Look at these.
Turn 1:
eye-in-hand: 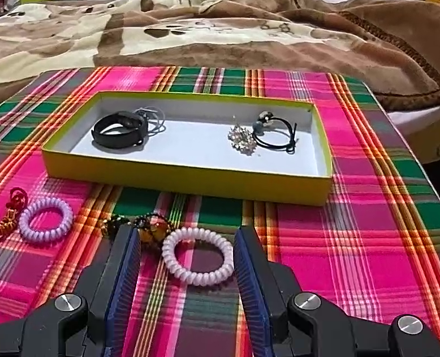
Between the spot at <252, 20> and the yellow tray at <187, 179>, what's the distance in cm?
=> 95.5 cm
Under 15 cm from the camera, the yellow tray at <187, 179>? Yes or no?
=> no
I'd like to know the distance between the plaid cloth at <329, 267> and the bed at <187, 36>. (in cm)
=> 81.7 cm
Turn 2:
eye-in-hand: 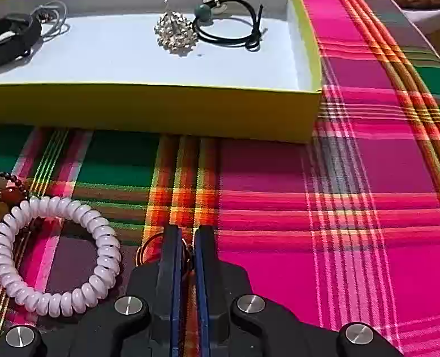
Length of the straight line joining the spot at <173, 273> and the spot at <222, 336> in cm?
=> 2.4 cm
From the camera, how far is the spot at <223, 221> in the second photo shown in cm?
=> 14.6 cm
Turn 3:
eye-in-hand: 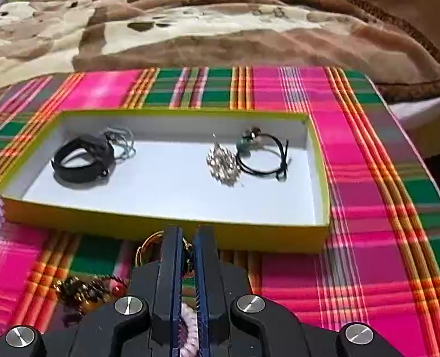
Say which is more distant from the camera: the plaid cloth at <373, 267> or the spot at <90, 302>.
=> the plaid cloth at <373, 267>
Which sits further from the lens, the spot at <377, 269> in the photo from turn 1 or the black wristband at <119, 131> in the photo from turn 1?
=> the black wristband at <119, 131> in the photo from turn 1
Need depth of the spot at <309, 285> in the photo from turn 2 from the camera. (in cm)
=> 12.8 cm
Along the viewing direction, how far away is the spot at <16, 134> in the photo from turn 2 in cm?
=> 17.4 cm
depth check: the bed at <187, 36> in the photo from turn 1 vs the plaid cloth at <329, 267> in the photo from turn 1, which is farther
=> the bed
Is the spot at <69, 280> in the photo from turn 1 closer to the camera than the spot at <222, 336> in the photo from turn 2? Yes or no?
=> no
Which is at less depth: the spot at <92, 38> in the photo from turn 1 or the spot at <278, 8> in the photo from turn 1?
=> the spot at <92, 38> in the photo from turn 1
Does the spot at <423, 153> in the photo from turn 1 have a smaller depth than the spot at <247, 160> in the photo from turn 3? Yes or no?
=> no
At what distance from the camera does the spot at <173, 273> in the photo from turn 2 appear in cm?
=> 8.8 cm
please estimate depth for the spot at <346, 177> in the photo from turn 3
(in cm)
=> 31.6 cm
